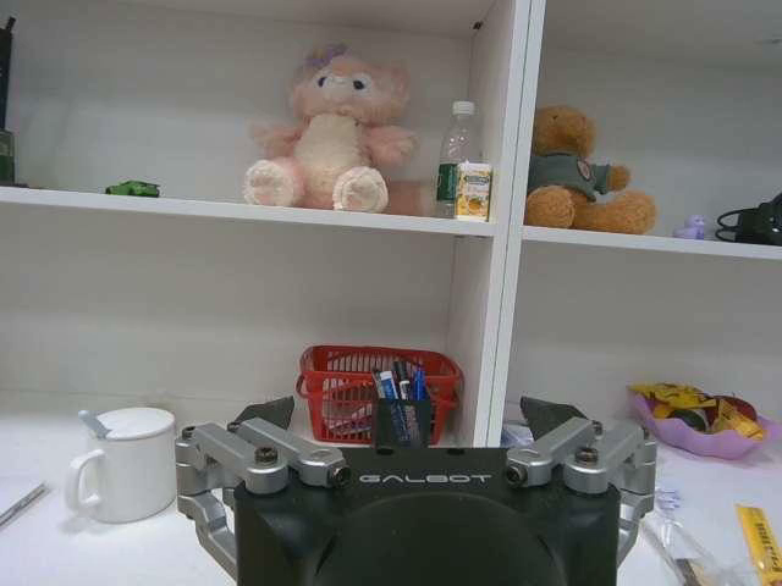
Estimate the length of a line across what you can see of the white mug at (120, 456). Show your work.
True size ≈ 12.0 cm
Opposite edges: (120, 409), (120, 523)
Size in pixels = 523 − 409 = 114 px
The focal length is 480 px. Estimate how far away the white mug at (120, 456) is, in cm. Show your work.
Distance = focal length × true size / size in pixels = 480 × 12.0 / 114 = 50.5 cm
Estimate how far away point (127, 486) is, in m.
0.490
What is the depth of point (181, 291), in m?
0.843
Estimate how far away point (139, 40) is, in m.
0.786
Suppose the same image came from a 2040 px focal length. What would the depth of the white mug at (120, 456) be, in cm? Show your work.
Distance = focal length × true size / size in pixels = 2040 × 12.0 / 114 = 214.7 cm
